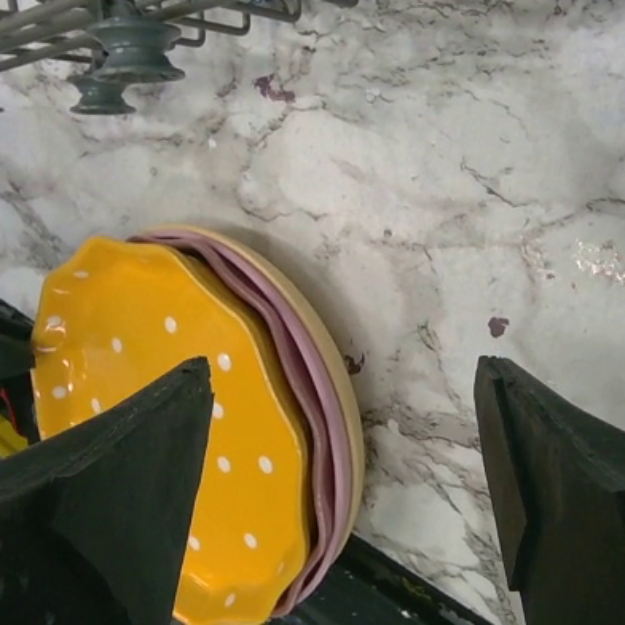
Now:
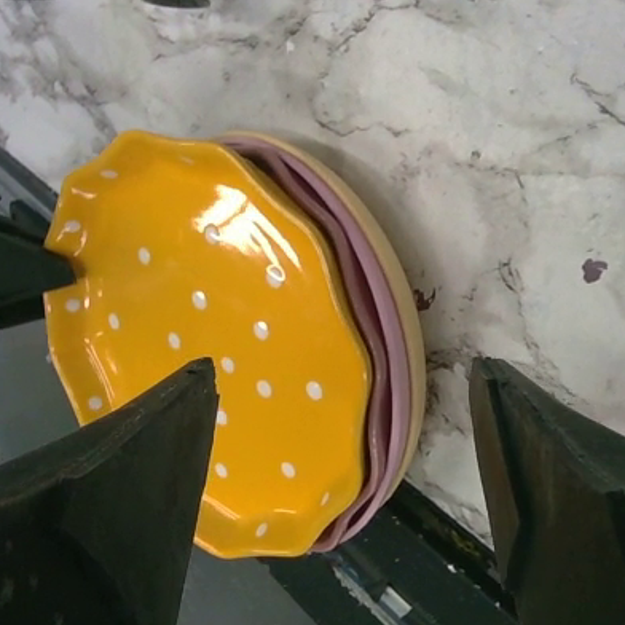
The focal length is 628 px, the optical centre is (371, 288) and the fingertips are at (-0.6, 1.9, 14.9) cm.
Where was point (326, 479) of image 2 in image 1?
[281, 548]
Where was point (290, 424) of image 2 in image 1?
[248, 497]
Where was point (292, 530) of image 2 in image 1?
[256, 598]
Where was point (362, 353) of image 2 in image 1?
[296, 431]
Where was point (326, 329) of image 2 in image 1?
[268, 407]
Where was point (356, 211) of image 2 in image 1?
[285, 289]
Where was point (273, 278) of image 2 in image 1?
[223, 361]
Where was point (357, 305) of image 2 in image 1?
[294, 380]
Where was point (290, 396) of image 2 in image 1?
[246, 470]
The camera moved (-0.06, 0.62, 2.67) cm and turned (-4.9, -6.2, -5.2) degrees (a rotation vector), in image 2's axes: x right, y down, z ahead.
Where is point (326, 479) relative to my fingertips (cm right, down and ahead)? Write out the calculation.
Same point in image 1: (281, 548)
Lens distortion: small
With the camera's turn undone = (281, 548) rotated by (4.9, 6.2, 5.2) degrees = (331, 479)
Disparity in x = 331 - 326 = 5 px, too small to triangulate
Depth by eye ≈ 26.8 cm
Right of the camera = (x - centre x) × depth / focal length = (326 - 371) × 26.8 / 628 = -1.9 cm
Down from the camera = (y - centre y) × depth / focal length = (479 - 288) × 26.8 / 628 = 8.2 cm
Offset = (right, down, depth) - fingertips = (-1.9, 8.2, 26.8) - (-0.6, 1.9, 14.9) = (-1.3, 6.3, 11.9) cm
Between the fingers? no
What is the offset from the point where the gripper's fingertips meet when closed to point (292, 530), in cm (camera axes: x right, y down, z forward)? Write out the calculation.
Same point in image 1: (256, 598)
Lens distortion: small, but the parallax is too slight for a reliable depth
Depth by eye ≈ 28.2 cm
Right of the camera = (x - centre x) × depth / focal length = (292 - 371) × 28.2 / 628 = -3.5 cm
Down from the camera = (y - centre y) × depth / focal length = (530 - 288) × 28.2 / 628 = 10.9 cm
Offset = (right, down, depth) - fingertips = (-3.5, 10.9, 28.2) - (-0.6, 1.9, 14.9) = (-2.9, 9.0, 13.3) cm
Between the fingers? no
